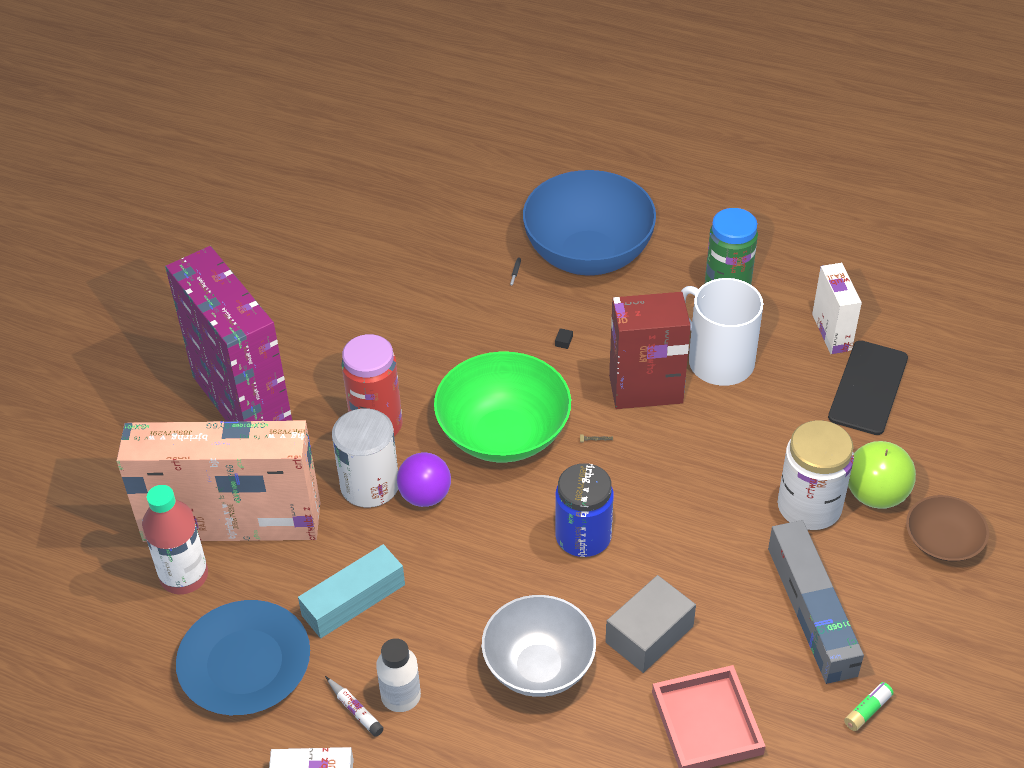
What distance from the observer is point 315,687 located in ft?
5.93

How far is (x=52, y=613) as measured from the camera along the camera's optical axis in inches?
74.03

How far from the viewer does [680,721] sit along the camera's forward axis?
176.7 centimetres

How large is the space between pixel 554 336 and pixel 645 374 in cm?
18.3

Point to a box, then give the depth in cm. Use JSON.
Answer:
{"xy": [815, 602], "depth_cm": 181.5}

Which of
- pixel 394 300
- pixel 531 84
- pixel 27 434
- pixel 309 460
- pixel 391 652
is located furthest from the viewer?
pixel 531 84

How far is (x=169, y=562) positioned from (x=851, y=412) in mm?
876

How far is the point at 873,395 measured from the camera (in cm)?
207.1

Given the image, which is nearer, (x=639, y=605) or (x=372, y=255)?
(x=639, y=605)

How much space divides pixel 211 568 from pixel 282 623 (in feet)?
0.43

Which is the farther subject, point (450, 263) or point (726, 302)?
point (450, 263)

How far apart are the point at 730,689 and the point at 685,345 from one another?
44.2 centimetres

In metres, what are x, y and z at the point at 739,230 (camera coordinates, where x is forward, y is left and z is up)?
(2.105, -0.301, 0.203)

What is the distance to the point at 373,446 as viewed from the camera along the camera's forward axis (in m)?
1.90

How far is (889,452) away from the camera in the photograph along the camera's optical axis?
1.92 metres

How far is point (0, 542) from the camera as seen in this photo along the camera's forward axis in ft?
6.40

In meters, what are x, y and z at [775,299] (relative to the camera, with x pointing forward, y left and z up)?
(2.202, -0.364, 0.117)

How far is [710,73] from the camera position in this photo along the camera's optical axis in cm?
253.8
